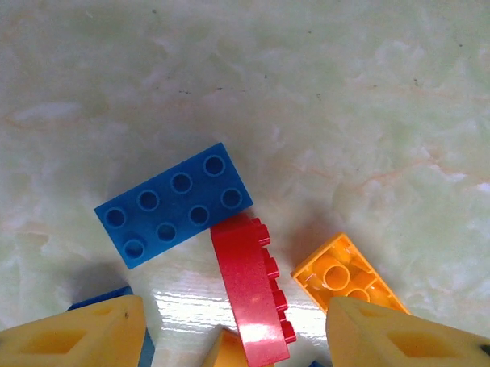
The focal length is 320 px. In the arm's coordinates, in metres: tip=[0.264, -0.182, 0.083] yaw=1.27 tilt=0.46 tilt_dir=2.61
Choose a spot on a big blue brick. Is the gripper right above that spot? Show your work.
Big blue brick: at (146, 366)
Where the gripper would land: (225, 259)
Error right in the image ≈ -0.037 m
Error up in the image ≈ -0.059 m
Image right, in the arm's axes = (cos(yaw), sin(yaw)) = (cos(1.27), sin(1.27)) = (0.296, 0.955)
Image up, in the arm's axes = (-sin(yaw), cos(yaw)) = (-0.955, 0.296)
Move = error right × image right + error up × image up = -0.037 × (0.296, 0.955) + (-0.059) × (-0.955, 0.296) = (0.045, -0.053) m
Target = tip + move = (0.264, -0.182) + (0.045, -0.053) = (0.309, -0.235) m
Distance to move = √(0.045² + (-0.053)²) = 0.070 m
Lined up (within 0.02 m)? 0.070 ≥ 0.02, so no
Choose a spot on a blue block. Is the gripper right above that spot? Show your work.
Blue block: at (202, 191)
Where the gripper would land: (225, 259)
Error right in the image ≈ -0.011 m
Error up in the image ≈ 0.027 m
Image right, in the arm's axes = (cos(yaw), sin(yaw)) = (cos(1.27), sin(1.27)) = (0.296, 0.955)
Image up, in the arm's axes = (-sin(yaw), cos(yaw)) = (-0.955, 0.296)
Move = error right × image right + error up × image up = -0.011 × (0.296, 0.955) + 0.027 × (-0.955, 0.296) = (-0.029, -0.003) m
Target = tip + move = (0.264, -0.182) + (-0.029, -0.003) = (0.235, -0.185) m
Distance to move = √((-0.029)² + (-0.003)²) = 0.029 m
Lined up (within 0.02 m)? 0.029 ≥ 0.02, so no
